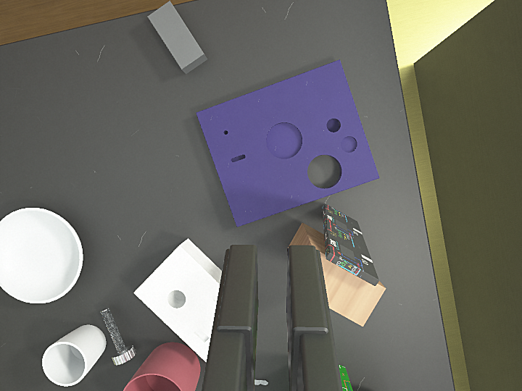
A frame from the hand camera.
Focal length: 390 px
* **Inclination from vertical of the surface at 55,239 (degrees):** 90
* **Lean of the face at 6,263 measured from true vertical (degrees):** 42
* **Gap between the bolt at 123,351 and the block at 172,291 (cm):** 5
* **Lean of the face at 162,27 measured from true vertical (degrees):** 90
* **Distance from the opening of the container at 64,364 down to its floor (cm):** 4
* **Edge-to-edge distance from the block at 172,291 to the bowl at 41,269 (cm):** 6
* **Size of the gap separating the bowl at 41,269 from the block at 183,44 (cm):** 20
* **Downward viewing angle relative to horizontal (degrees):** 85
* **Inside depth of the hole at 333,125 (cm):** 1
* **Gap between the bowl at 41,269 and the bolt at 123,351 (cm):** 4
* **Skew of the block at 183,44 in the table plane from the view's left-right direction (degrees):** 57
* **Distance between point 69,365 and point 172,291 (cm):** 14
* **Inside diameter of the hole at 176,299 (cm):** 2
